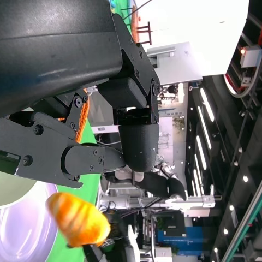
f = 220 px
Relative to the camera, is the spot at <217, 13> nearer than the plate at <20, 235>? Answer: No
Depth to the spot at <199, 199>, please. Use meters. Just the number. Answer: 2.558
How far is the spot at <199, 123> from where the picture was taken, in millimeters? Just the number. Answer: 6109
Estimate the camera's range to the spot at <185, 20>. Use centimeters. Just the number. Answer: 188.8
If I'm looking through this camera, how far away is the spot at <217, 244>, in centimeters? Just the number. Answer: 580.6
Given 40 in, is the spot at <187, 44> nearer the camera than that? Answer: No
